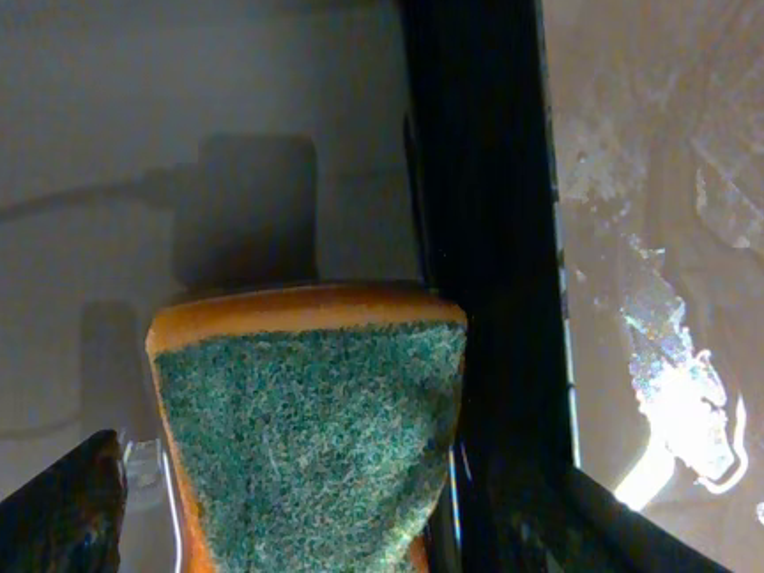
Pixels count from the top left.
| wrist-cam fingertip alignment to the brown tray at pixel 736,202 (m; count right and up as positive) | +0.095, +0.027 |
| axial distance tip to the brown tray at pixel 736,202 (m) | 0.048 |
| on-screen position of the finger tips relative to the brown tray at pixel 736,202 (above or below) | below |
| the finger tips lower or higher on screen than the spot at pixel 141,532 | higher |
